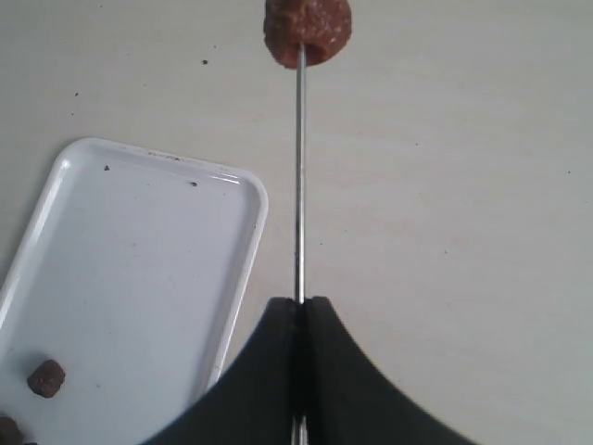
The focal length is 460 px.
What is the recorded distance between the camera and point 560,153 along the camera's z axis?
331 millimetres

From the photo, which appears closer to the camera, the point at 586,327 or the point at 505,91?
the point at 586,327

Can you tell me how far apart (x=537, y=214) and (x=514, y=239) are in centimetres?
2.4

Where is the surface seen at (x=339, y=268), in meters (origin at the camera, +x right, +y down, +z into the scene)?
(0.033, 0.047, 0.336)

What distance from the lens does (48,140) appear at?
1.357 ft

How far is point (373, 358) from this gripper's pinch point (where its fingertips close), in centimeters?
21.5

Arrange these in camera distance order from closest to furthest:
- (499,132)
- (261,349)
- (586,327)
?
(261,349), (586,327), (499,132)

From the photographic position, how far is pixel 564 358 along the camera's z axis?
0.295 m

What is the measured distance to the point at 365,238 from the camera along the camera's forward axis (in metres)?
0.339

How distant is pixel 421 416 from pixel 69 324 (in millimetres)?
358

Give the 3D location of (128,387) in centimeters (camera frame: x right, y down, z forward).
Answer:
(-12.3, 13.5, 33.9)

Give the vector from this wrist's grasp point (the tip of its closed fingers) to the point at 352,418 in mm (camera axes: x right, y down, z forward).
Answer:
(7, -3, -54)

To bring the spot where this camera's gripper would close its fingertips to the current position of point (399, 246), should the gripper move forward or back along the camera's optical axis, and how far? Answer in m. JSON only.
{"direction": "forward", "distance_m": 0.213}

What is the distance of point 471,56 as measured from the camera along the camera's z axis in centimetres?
36.5

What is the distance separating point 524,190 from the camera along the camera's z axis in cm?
32.8

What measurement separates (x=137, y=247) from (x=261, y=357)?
0.307 metres

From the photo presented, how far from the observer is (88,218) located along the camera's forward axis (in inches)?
15.07

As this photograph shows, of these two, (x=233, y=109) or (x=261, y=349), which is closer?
(x=261, y=349)

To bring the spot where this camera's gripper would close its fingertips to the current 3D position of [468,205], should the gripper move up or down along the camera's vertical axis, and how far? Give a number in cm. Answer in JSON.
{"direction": "up", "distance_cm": 3.3}

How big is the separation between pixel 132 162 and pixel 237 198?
99 millimetres

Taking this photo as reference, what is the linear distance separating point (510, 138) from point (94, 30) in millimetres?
382

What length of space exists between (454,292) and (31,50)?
0.439 meters

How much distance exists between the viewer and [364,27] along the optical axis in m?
0.390

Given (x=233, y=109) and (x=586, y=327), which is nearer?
(x=586, y=327)

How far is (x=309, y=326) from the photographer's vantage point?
99 millimetres

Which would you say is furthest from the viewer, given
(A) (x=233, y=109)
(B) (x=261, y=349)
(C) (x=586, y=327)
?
(A) (x=233, y=109)

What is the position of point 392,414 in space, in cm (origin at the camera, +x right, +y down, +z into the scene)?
(1.4, 3.1, 6.8)
